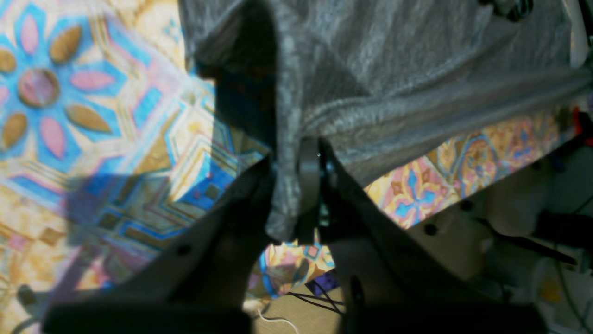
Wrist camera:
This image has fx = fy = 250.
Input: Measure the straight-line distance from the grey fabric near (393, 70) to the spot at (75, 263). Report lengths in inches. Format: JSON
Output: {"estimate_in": 9.5}
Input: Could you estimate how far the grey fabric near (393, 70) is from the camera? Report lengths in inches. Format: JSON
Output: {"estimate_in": 8.0}
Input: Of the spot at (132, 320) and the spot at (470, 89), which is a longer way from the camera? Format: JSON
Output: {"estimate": "spot at (470, 89)"}
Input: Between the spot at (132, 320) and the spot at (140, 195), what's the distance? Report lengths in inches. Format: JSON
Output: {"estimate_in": 4.5}
